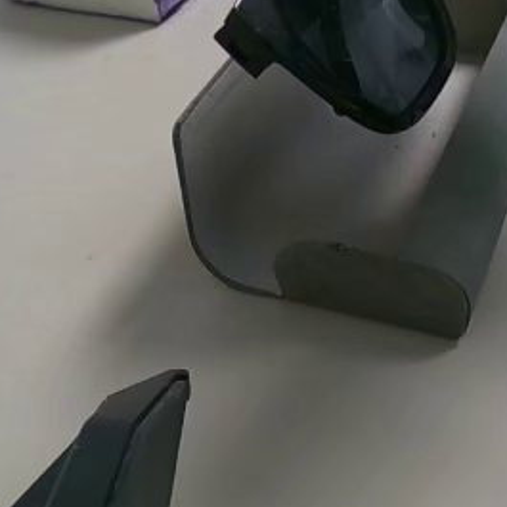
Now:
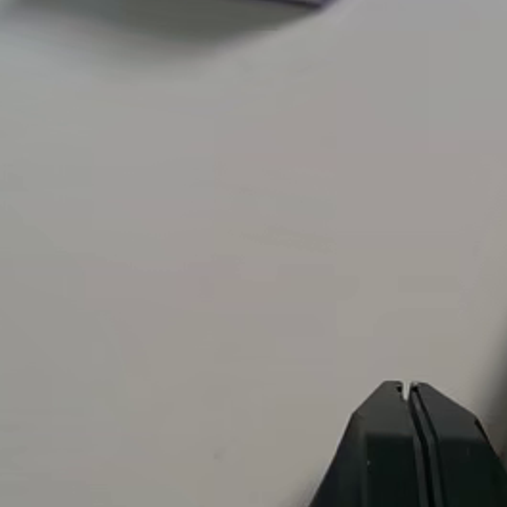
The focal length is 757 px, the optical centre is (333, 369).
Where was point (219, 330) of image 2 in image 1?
[90, 201]
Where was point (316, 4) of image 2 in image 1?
[156, 22]
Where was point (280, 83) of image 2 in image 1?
[130, 70]
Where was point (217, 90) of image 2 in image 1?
[87, 75]
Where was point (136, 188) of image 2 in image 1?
[32, 132]
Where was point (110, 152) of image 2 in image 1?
[11, 112]
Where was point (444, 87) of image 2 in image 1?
hidden
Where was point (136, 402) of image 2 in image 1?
[39, 239]
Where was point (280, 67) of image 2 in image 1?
[130, 61]
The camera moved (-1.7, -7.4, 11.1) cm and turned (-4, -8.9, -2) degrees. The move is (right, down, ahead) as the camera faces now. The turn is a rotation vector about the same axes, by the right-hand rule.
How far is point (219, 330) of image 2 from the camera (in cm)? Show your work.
Match in image 1: (90, 201)
Lens distortion: small
With the camera's turn undone = (90, 201) rotated by (4, 8.9, 2) degrees = (218, 145)
Parallax in y = 145 − 330 = -185 px
Pixels from centre = 145 − 369 = -224 px
Depth = (focal length × move down − pixels from centre × move ahead) / parallax = (757 × (-7.4) − (-224) × 11.1) / (-185) = (-5601.8 − (-2486.4)) / (-185) = -3115.4 / (-185) = 16.8 cm
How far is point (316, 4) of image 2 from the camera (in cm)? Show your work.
Match in image 1: (156, 22)
Lens distortion: small
With the camera's turn undone = (156, 22) rotated by (4, 8.9, 2) degrees = (286, -39)
Parallax in y = -39 − 4 = -43 px
Pixels from centre = -39 − 369 = -408 px
Depth = (focal length × move down − pixels from centre × move ahead) / parallax = (757 × (-7.4) − (-408) × 11.1) / (-43) = (-5601.8 − (-4528.8)) / (-43) = -1073 / (-43) = 25.0 cm
